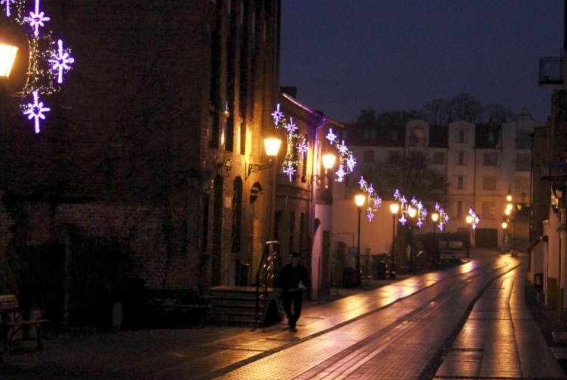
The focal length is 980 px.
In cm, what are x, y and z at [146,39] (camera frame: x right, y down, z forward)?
(-335, -367, 2397)

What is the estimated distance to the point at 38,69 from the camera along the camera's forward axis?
24217 millimetres

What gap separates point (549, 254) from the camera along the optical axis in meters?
35.2

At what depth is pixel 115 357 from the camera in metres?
16.4

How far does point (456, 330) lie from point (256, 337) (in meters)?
6.07

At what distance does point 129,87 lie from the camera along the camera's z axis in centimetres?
2396

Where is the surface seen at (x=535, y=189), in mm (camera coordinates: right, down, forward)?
(14456, -42, 55897)

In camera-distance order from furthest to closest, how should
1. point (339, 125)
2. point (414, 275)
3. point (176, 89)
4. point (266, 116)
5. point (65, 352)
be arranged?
point (414, 275) > point (339, 125) > point (266, 116) > point (176, 89) > point (65, 352)

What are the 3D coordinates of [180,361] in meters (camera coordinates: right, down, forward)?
(-1.70, 2.83, 16.25)

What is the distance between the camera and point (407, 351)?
19.1 metres

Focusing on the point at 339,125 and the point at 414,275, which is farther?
the point at 414,275

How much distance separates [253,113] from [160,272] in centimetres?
774

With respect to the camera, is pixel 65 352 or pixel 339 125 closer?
pixel 65 352

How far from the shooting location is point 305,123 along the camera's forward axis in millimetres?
37362

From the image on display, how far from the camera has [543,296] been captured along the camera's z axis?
3810 cm

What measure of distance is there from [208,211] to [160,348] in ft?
23.7

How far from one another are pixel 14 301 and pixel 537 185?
41177 millimetres

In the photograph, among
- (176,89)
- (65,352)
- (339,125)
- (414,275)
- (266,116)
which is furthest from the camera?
(414,275)

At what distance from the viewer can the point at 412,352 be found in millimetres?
18944

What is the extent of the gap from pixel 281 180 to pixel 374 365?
16863mm

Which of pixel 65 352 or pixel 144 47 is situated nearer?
pixel 65 352

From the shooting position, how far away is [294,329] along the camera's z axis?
75.3 ft

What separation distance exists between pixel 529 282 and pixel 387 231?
13556 mm
